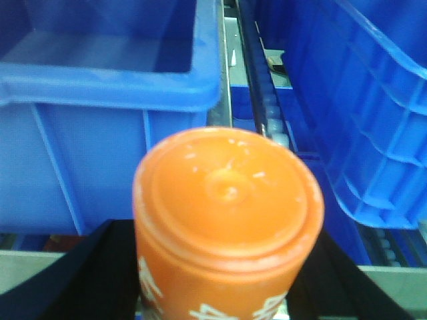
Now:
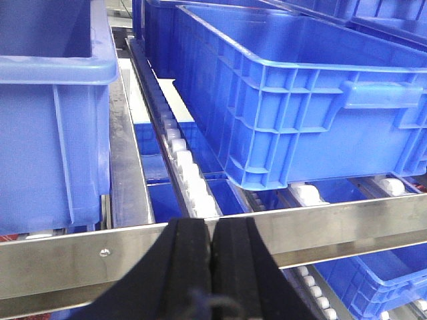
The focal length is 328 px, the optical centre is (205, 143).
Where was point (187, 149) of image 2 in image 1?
[288, 147]
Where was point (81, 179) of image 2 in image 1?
hidden
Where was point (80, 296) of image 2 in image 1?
hidden
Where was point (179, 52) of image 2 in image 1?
[294, 21]
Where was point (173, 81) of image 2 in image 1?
[281, 53]
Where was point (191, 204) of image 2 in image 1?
hidden
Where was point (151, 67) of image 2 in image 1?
[259, 35]
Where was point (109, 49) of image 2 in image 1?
[213, 56]
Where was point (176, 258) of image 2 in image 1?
on the gripper
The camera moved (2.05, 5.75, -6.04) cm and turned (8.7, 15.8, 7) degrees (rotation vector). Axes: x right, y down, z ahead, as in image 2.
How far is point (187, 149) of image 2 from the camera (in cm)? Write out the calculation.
Same point in image 1: (288, 147)
Lens distortion: small
Without the rotation = (288, 147) rotated by (-8.7, -15.8, -7) degrees = (199, 192)
Parallax in y = 192 - 149 = 43 px
Pixels from centre = 192 - 143 = 49 px
Depth = (focal length * move down - pixels from centre * move ahead) / parallax = (328 * 5.75 - 49 * (-6.04)) / 43 = (1886 - (-295.96)) / 43 = 2181.96 / 43 = 50.7 cm
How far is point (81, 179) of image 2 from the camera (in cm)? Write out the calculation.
Same point in image 1: hidden, so can't triangulate
Estimated depth ≈ 29.1 cm
